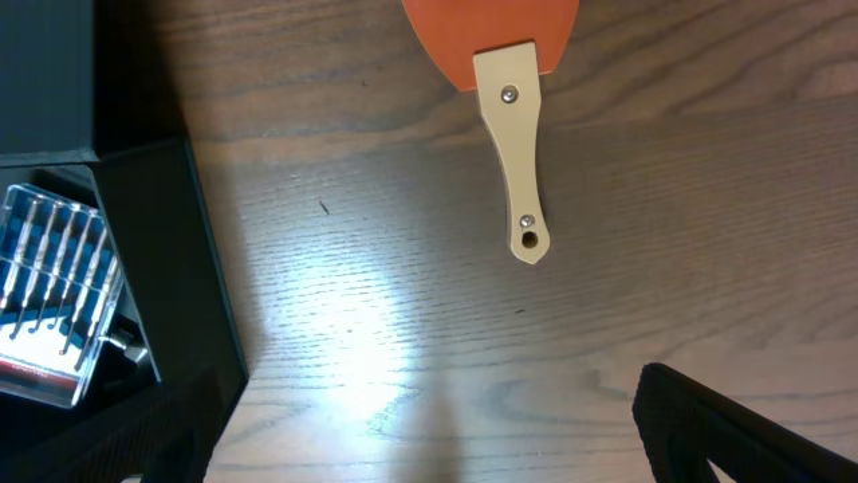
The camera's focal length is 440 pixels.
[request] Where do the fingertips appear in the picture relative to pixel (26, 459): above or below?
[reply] above
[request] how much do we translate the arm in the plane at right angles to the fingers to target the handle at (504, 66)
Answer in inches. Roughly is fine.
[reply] right 2 / up 2
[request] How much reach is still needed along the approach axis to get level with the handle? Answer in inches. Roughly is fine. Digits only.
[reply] 7
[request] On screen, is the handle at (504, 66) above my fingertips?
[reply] yes
